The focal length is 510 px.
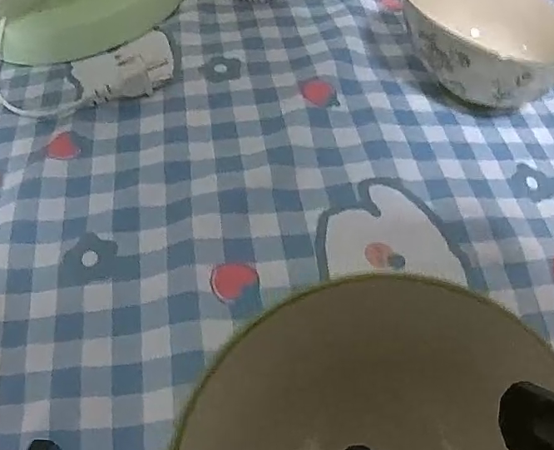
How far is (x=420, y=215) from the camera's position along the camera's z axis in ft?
0.882

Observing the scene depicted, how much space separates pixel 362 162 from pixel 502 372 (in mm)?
165

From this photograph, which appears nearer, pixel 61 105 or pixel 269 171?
pixel 269 171

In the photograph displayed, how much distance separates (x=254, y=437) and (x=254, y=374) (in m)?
0.019

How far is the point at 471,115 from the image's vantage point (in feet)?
1.056

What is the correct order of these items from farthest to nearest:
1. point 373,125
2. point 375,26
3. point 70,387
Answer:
point 375,26 → point 373,125 → point 70,387

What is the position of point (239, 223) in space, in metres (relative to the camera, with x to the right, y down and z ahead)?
(-0.019, -0.001, 0.260)

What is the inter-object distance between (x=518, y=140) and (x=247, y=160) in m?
0.181

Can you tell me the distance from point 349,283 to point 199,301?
10.6 centimetres

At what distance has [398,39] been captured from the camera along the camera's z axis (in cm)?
36.7

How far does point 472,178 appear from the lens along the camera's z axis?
28.8 cm

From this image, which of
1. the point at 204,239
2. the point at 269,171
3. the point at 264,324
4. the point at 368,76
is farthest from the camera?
the point at 368,76

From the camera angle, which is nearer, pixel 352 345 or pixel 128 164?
pixel 352 345

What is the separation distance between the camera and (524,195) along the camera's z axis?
0.930 ft

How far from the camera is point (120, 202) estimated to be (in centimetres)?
26.8

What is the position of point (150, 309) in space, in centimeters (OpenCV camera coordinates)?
(-5.8, 3.9, 23.0)

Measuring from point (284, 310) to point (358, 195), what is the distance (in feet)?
0.485

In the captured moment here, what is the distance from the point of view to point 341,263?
24.9 cm

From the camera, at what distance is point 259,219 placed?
0.262m

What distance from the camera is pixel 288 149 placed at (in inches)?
11.50

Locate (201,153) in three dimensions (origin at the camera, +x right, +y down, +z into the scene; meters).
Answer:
(-0.042, -0.041, 0.289)

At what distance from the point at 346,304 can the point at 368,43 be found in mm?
268

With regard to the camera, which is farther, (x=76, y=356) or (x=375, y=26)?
(x=375, y=26)
